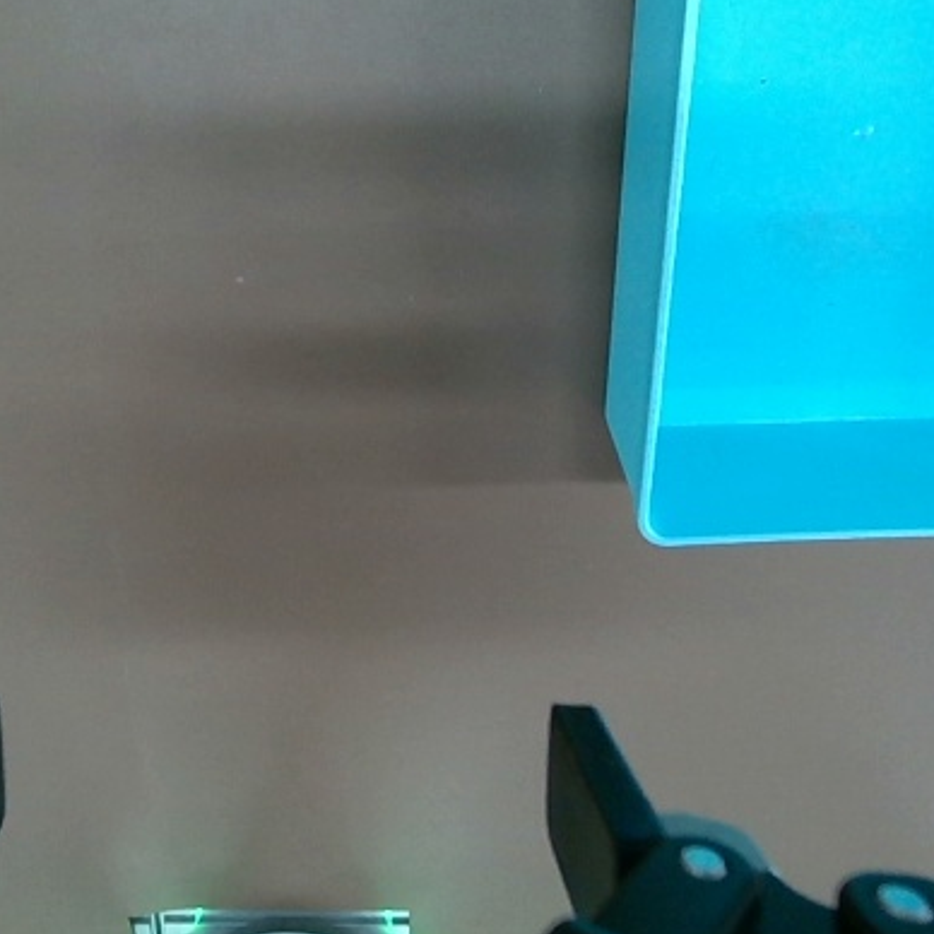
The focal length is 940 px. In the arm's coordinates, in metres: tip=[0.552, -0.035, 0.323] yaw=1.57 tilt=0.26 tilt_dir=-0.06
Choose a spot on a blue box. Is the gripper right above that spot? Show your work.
Blue box: at (860, 306)
Where the gripper would land: (326, 270)
Error right in the picture ~ 0.271 m
Error up in the picture ~ -0.019 m
Picture right, in the arm's axes = (cos(yaw), sin(yaw)) = (cos(1.57), sin(1.57)) = (0.001, 1.000)
Picture up, in the arm's axes = (-sin(yaw), cos(yaw)) = (-1.000, 0.001)
Move = error right * picture right + error up * picture up = 0.271 * (0.001, 1.000) + (-0.019) * (-1.000, 0.001) = (0.019, 0.271) m
Goal = tip + move = (0.552, -0.035) + (0.019, 0.271) = (0.571, 0.236) m
Distance to move = sqrt(0.019**2 + 0.271**2) = 0.272 m
Lined up (within 0.02 m)? 0.272 >= 0.02, so no
